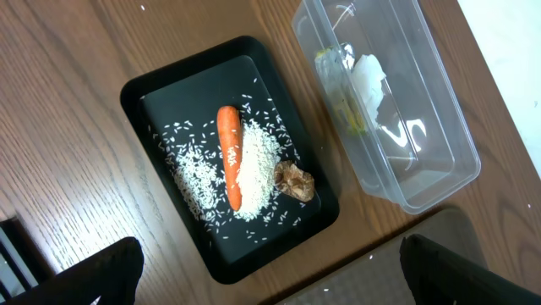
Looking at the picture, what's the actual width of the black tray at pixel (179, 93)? 0.197 m
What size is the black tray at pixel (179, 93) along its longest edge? 0.285 m
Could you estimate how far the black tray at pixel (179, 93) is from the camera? 0.363 m
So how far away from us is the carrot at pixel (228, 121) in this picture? 0.353 m
